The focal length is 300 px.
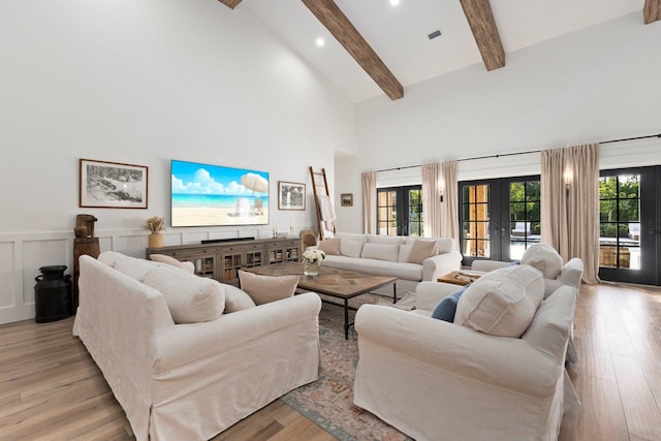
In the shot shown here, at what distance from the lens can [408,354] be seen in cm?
153

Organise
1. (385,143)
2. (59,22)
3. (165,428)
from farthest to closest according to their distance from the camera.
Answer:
1. (385,143)
2. (59,22)
3. (165,428)

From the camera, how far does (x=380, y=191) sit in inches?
306

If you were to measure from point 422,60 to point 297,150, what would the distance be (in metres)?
3.14

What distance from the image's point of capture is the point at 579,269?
2.24 metres

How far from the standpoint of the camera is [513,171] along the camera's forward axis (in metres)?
5.73

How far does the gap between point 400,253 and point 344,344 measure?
2.45 m

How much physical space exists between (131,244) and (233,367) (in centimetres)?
341

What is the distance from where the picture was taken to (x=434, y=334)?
144cm

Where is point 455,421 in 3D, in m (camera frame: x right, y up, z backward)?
(0.58, -0.93, -1.38)

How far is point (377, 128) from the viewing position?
24.7ft

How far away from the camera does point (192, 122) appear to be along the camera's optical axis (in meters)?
4.77

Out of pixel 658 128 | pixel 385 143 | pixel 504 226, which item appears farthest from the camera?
pixel 385 143

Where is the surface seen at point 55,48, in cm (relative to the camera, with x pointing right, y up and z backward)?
(-324, 203, -352)

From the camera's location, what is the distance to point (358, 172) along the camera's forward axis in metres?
7.92

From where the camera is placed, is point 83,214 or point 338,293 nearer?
point 338,293

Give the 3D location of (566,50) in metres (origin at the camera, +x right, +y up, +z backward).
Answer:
(4.03, 2.91, -5.10)

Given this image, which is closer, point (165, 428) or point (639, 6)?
point (165, 428)

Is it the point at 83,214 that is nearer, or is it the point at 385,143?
the point at 83,214

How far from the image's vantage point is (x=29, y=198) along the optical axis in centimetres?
340

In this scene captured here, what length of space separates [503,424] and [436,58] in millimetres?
6415

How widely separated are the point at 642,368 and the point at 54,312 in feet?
18.2

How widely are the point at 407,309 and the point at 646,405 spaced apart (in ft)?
5.08
